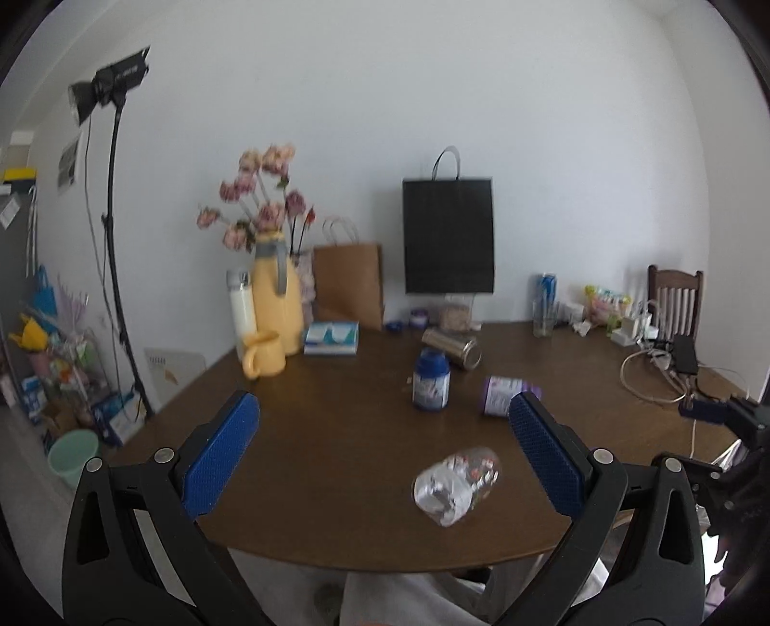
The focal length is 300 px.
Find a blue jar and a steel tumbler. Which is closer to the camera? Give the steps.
Blue jar: pixel (431, 381), depth ≈ 46.8 cm
Steel tumbler: pixel (453, 348), depth ≈ 63.7 cm
Comparison: 46.8 < 63.7
Closer: blue jar
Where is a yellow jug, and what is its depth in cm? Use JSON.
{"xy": [278, 294], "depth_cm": 67.0}
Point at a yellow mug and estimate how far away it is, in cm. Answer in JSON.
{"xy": [263, 354], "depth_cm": 60.1}
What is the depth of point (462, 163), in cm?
82.6
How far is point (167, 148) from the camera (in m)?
0.849
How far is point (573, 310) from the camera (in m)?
0.857
